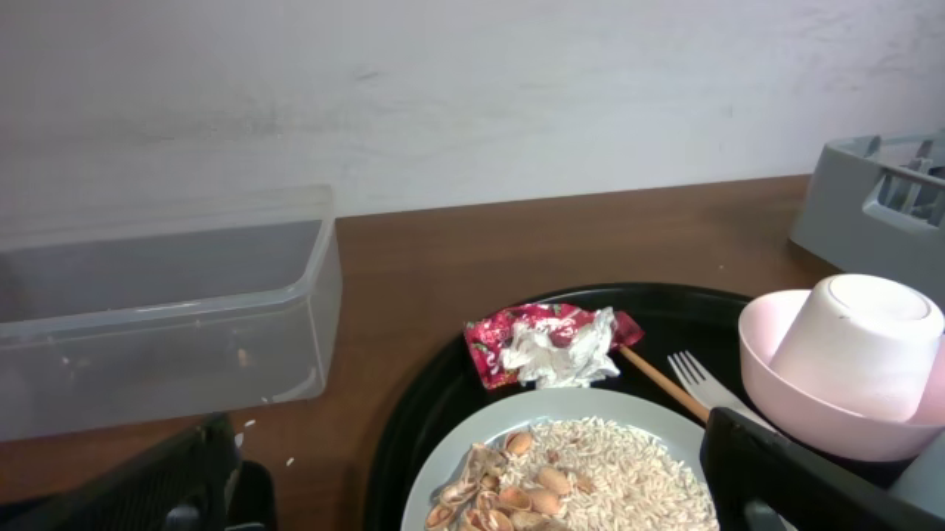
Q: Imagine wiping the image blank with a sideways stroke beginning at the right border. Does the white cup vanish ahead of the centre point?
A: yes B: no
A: A
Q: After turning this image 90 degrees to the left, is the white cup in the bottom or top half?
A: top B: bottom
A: A
